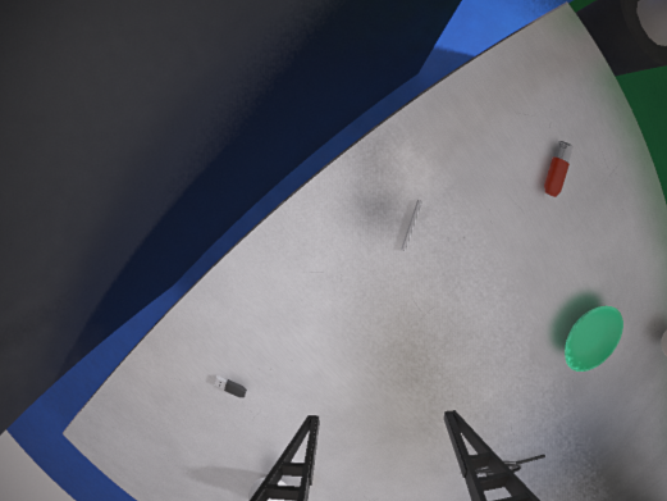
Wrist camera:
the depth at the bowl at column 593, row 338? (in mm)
258
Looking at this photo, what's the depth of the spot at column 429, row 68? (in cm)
78.2
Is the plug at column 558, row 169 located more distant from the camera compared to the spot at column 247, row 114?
no
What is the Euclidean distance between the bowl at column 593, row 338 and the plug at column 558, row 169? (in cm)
18.7
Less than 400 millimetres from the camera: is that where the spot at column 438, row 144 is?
yes
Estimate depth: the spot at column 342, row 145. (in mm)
873
